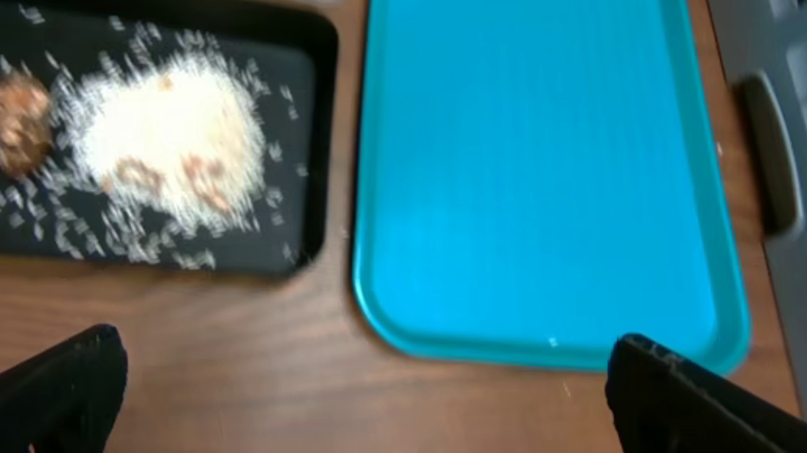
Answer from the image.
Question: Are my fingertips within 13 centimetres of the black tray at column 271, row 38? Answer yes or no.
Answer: No.

